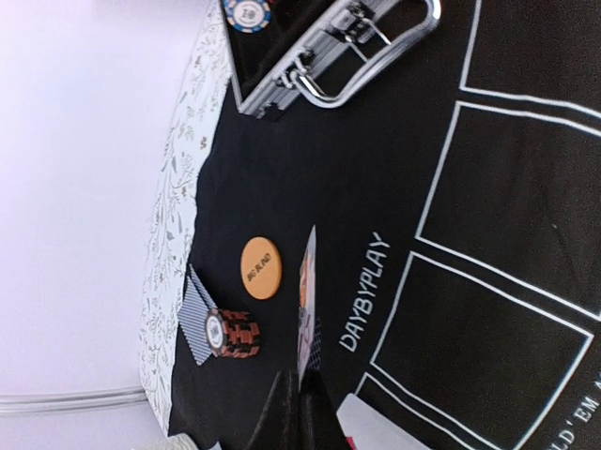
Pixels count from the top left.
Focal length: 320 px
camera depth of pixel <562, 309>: 9.4 centimeters.
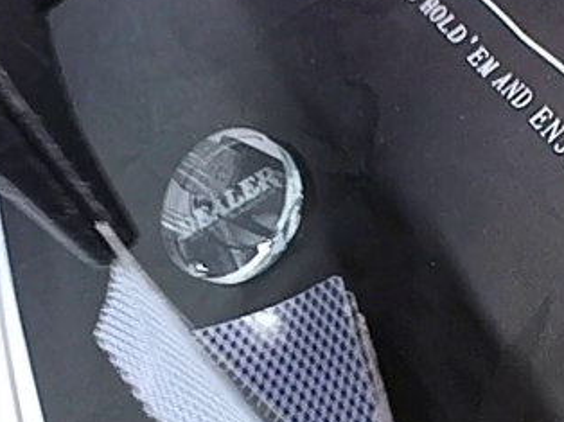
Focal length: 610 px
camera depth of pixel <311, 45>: 23.8 centimeters.
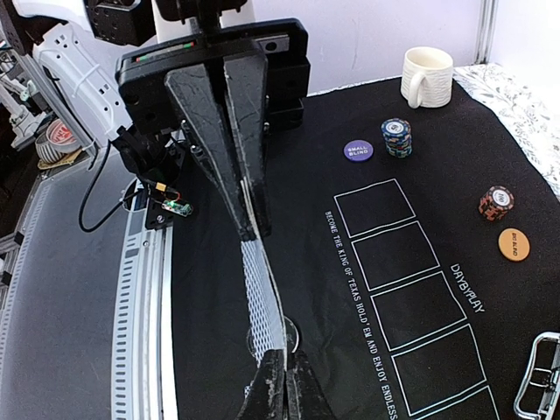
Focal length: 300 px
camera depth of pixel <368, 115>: 50.3 centimeters.
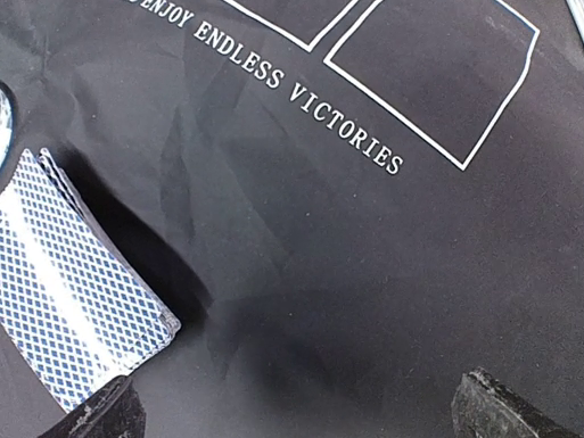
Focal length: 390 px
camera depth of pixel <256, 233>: 14.6 centimeters.
